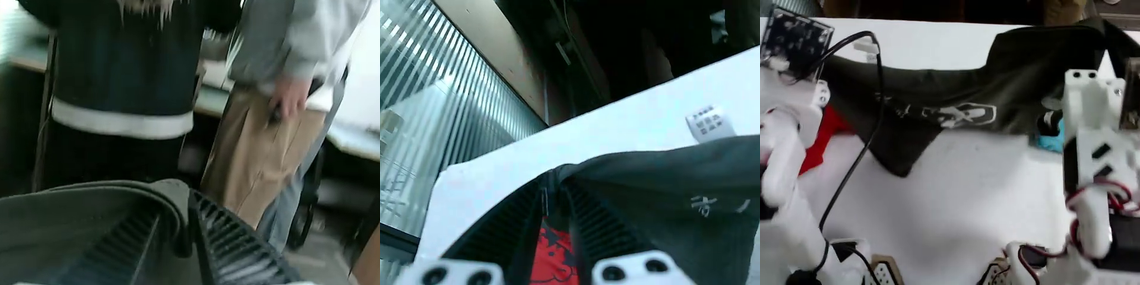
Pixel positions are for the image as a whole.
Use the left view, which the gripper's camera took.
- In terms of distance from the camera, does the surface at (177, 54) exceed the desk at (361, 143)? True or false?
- False.
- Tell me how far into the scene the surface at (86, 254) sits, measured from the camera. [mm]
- About 92 millimetres.
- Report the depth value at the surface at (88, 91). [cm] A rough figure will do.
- About 77 centimetres.
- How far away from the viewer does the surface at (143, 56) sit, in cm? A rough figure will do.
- About 75 centimetres.
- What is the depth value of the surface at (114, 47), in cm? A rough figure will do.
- About 73 centimetres.
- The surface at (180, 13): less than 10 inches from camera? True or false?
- False.
